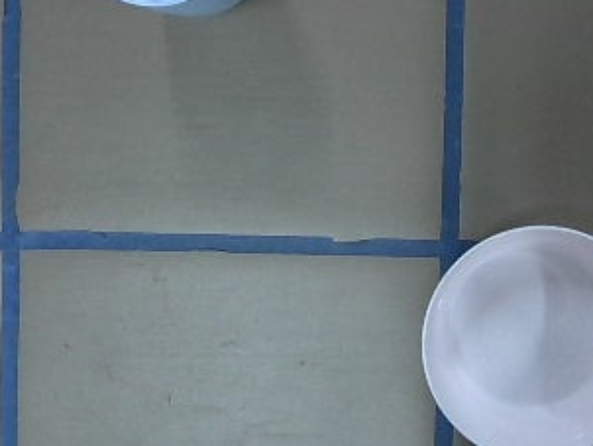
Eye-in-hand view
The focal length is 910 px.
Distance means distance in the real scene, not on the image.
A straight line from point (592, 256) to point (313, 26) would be 19 cm long.
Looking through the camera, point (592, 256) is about 45 cm away.
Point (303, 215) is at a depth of 50 cm.
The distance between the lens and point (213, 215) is 51 cm.
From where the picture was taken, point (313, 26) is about 49 cm away.
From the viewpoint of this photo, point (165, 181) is 51 cm away.
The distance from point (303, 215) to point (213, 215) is 5 cm.
